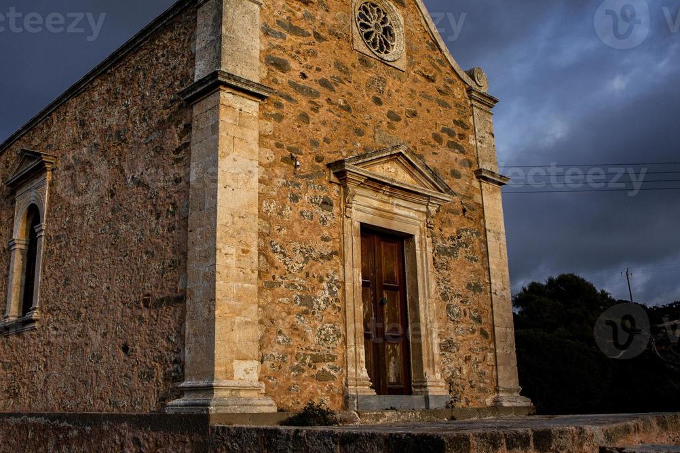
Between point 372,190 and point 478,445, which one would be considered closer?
point 478,445

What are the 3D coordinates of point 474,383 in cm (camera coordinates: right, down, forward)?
(172, 202, 868)

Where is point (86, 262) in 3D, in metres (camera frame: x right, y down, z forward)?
(-3.27, 0.46, 8.36)

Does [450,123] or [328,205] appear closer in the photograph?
[328,205]

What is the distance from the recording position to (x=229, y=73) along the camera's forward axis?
6485mm

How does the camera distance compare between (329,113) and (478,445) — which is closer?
(478,445)

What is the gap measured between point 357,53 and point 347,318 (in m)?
3.37

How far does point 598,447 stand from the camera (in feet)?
17.4

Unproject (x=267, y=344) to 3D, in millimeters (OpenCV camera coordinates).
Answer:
(-704, 1136, 6406)

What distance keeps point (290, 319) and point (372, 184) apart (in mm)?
2023

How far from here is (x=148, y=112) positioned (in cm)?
762

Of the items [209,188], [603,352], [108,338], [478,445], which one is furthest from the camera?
[603,352]

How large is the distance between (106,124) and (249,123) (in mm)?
2861

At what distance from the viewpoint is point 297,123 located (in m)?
7.19

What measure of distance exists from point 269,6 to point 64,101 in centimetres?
416

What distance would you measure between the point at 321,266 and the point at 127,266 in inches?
89.8

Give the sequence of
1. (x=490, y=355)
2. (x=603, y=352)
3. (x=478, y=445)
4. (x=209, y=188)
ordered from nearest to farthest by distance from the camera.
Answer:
(x=478, y=445), (x=209, y=188), (x=490, y=355), (x=603, y=352)

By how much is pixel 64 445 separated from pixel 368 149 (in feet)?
16.2

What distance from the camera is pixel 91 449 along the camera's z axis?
23.2ft

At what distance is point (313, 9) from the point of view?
25.7 feet

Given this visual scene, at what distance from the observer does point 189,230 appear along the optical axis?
21.3 ft

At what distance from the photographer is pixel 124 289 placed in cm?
744

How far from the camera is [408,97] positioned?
885 cm
